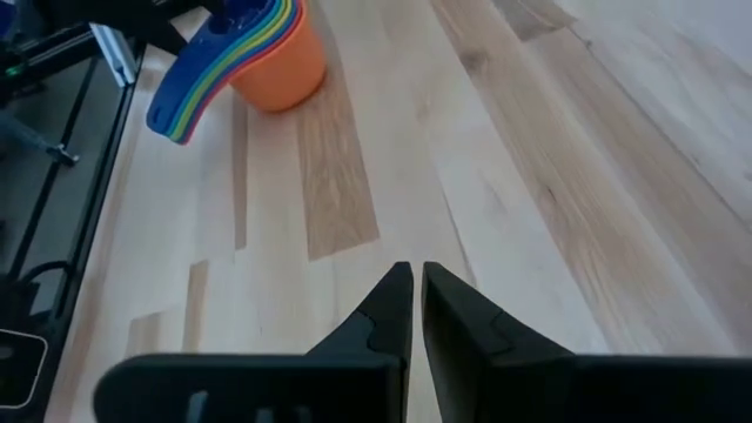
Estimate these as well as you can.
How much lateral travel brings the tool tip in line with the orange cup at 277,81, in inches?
Left 3.5 in
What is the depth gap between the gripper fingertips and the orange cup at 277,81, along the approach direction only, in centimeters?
20.3 cm
